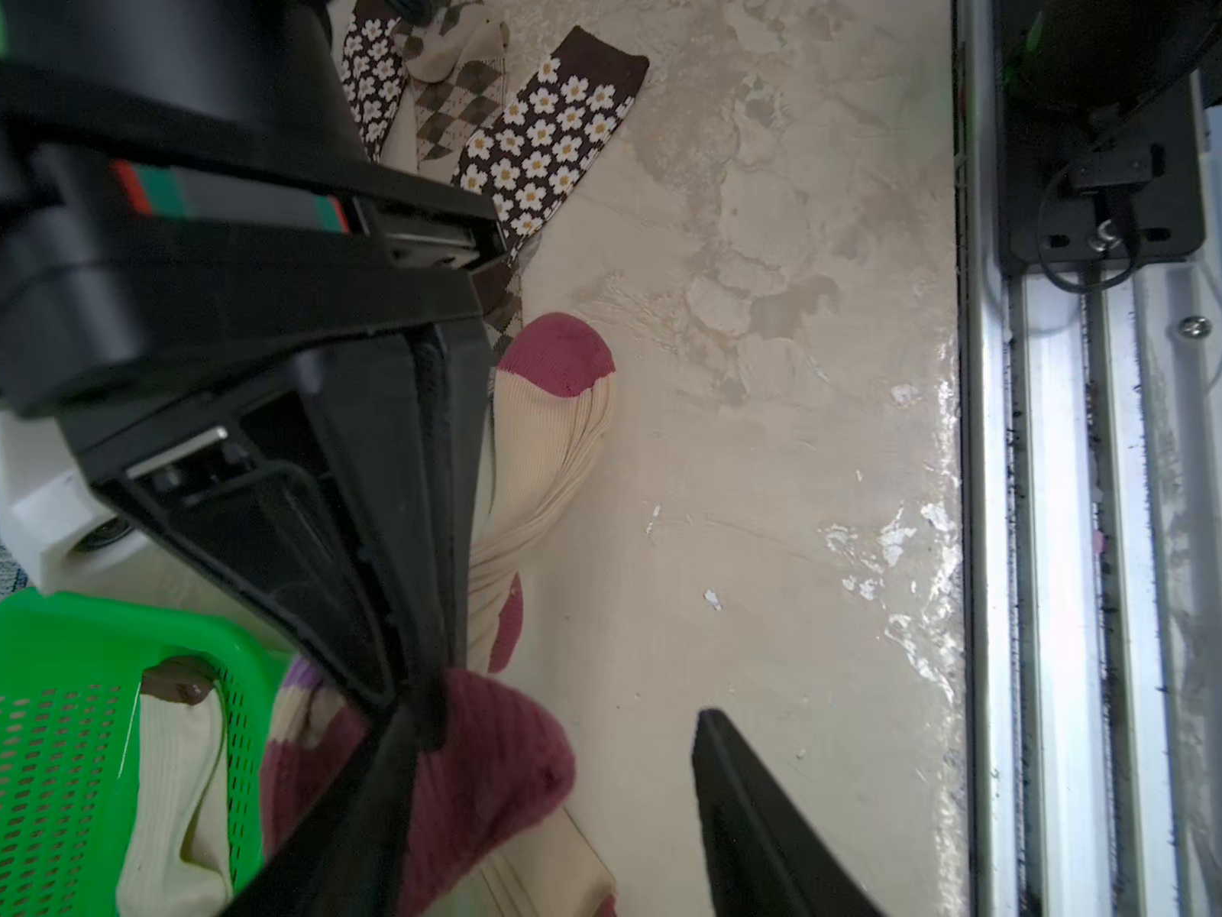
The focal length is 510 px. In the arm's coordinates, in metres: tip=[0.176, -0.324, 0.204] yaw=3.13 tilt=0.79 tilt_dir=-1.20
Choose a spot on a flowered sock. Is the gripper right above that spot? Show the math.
Flowered sock: pixel (523, 160)
Going straight down, the gripper lands at: (569, 735)
Offset right in the image: about -0.098 m
Offset up in the image: about 0.294 m
Image right, in the arm's axes = (cos(yaw), sin(yaw)) = (cos(3.13), sin(3.13)) = (-1.000, 0.012)
Image up, in the arm's axes = (-sin(yaw), cos(yaw)) = (-0.012, -1.000)
Move = offset right * image right + offset up * image up = -0.098 * (-1.000, 0.012) + 0.294 * (-0.012, -1.000) = (0.094, -0.295) m
New position = tip + move = (0.176, -0.324) + (0.094, -0.295) = (0.270, -0.619) m
Distance to move = sqrt(0.094^2 + (-0.295)^2) = 0.310 m
Lined up (within 0.02 m)? 0.310 >= 0.02, so no
